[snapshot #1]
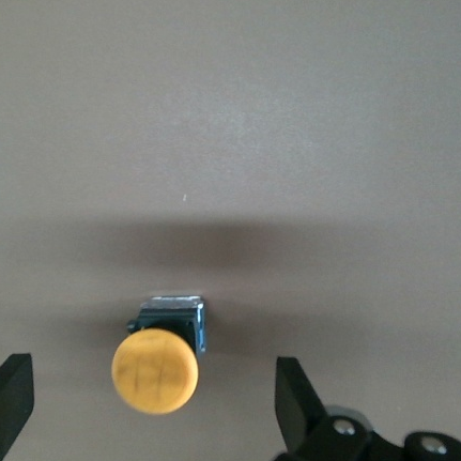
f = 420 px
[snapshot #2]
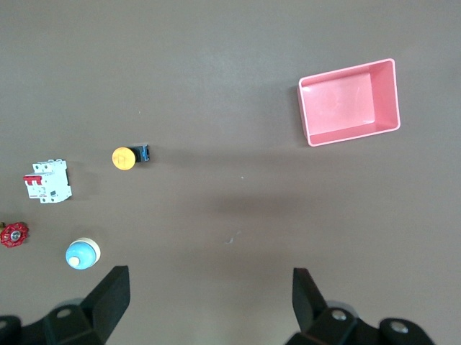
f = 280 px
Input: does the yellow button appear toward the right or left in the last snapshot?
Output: left
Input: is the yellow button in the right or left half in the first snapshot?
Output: left
